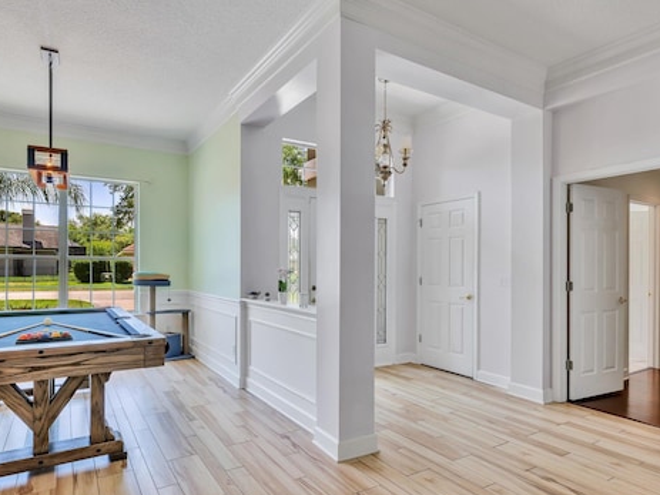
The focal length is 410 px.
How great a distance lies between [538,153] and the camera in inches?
164

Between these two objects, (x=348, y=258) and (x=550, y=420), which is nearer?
(x=348, y=258)

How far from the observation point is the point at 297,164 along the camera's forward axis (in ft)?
16.9

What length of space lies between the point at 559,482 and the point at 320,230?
6.94 ft

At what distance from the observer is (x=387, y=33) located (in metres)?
3.04

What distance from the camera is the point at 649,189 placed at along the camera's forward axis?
17.5ft

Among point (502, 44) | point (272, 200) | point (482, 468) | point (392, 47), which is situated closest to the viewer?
point (482, 468)

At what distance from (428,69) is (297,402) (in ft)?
9.22

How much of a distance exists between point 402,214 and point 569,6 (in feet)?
9.15

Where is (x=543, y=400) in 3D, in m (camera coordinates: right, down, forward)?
(1.98, 1.43, 3.95)

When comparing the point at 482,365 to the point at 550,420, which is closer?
the point at 550,420

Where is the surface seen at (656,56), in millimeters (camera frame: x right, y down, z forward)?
(2515, -1469, 3515)

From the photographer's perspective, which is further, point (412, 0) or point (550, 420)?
point (550, 420)

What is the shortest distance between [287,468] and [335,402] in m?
0.50

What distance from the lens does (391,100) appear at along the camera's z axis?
5106 millimetres

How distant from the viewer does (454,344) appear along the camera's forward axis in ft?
16.3

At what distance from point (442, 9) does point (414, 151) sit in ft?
8.50

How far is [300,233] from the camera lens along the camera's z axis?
16.5ft

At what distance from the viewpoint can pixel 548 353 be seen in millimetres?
4028

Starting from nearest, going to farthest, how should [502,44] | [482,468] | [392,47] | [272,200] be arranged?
[482,468], [392,47], [502,44], [272,200]

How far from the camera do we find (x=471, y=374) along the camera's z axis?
474cm

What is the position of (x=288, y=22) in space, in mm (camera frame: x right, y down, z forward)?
(-317, -1653, 3145)

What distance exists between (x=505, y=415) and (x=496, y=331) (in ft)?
3.74
